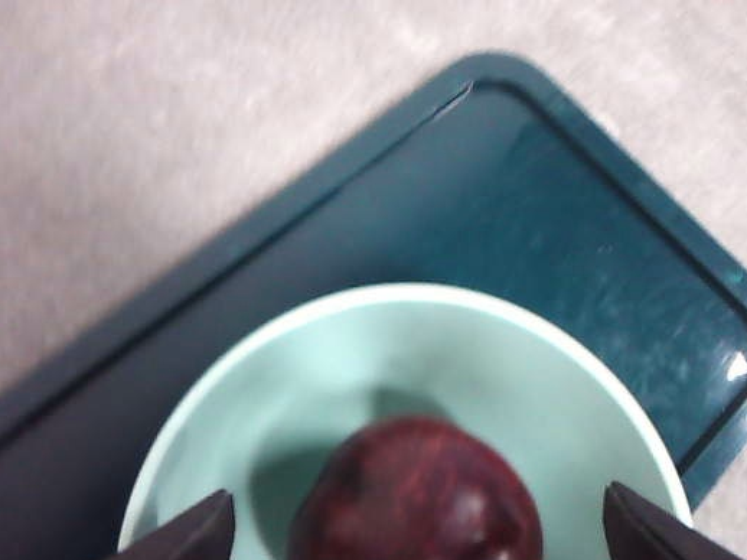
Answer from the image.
forward reach from the gripper tips to the tray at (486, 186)	5 inches.
the bowl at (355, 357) forward separation from the jaw tips along the gripper's axis	2 inches.
EE vertical move in image to aim at the tray	Up.
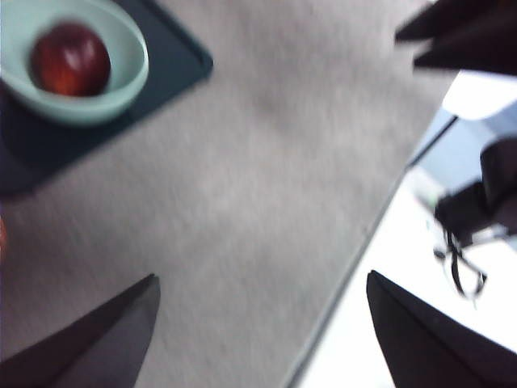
forward reach from the gripper tips to the tray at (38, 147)	8 inches.
the bowl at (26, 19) forward separation from the jaw tips along the gripper's axis	10 inches.
EE vertical move in image to aim at the bowl	Up.
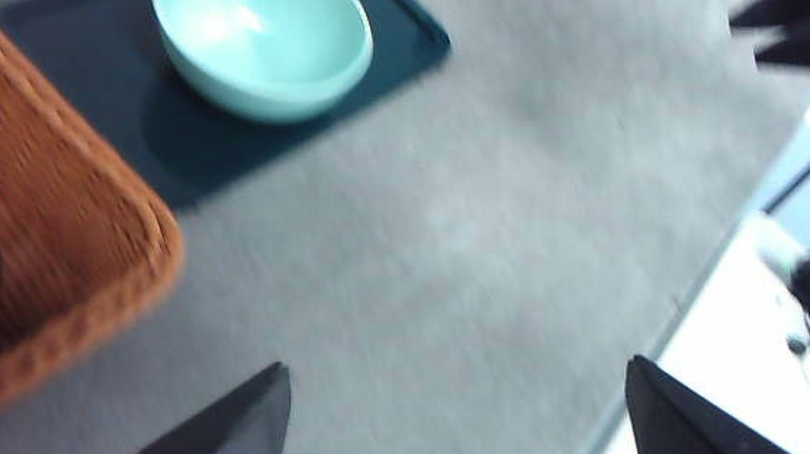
forward reach from the gripper tips to the bowl at (264, 29)	14 inches.
the basket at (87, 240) forward separation from the jaw tips along the gripper's axis	7 inches.
EE vertical move in image to aim at the bowl at (264, 29)	Up.
